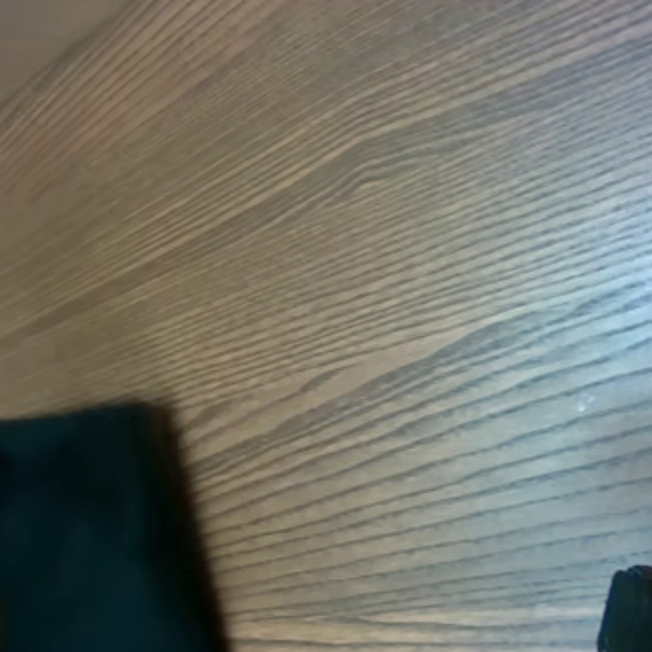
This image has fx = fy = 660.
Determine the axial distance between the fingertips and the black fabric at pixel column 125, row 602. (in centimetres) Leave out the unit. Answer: 20.7
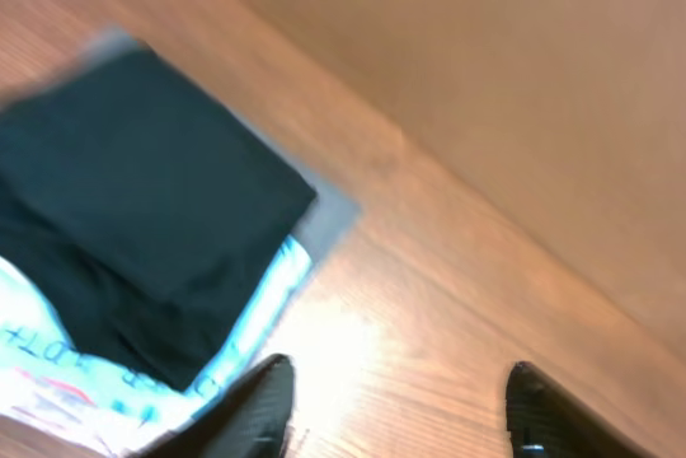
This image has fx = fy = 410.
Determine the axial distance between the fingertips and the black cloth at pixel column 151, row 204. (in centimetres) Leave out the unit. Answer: 20.4
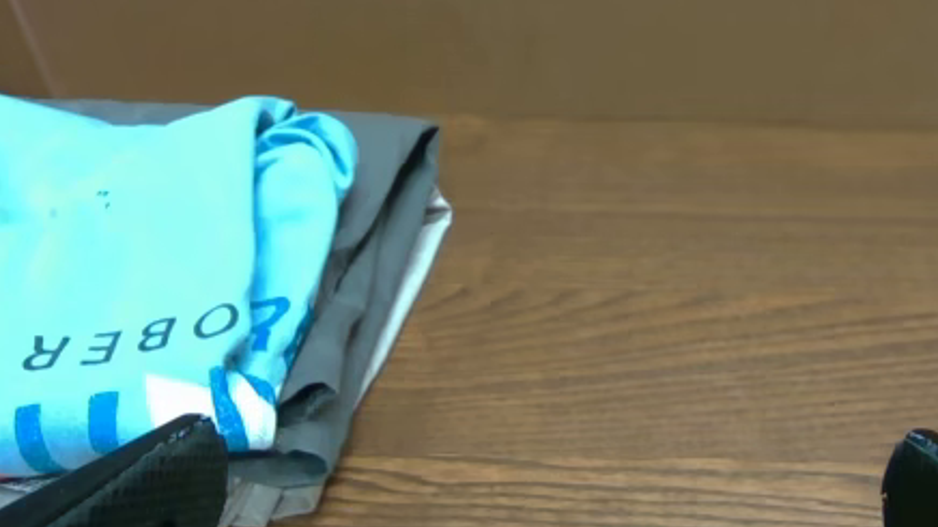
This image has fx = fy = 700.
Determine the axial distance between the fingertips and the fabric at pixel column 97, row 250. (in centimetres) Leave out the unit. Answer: 15.2
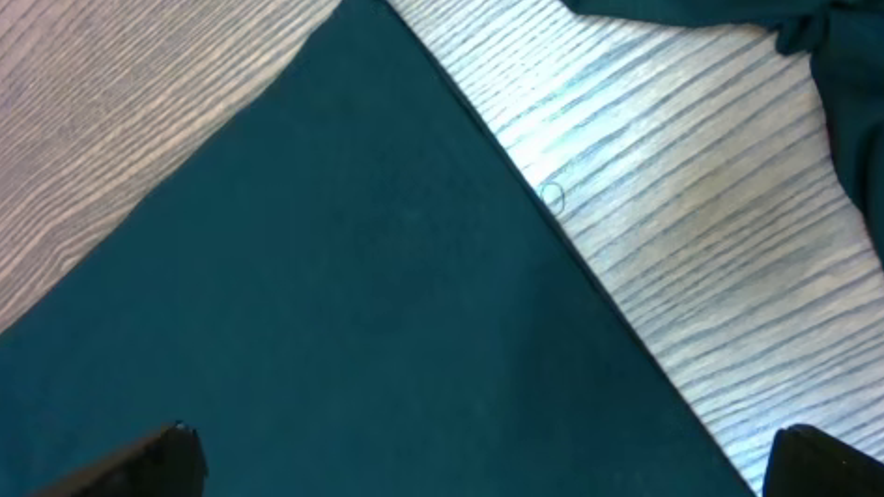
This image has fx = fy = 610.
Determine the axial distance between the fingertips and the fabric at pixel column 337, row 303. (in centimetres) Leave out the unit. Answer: 19.3
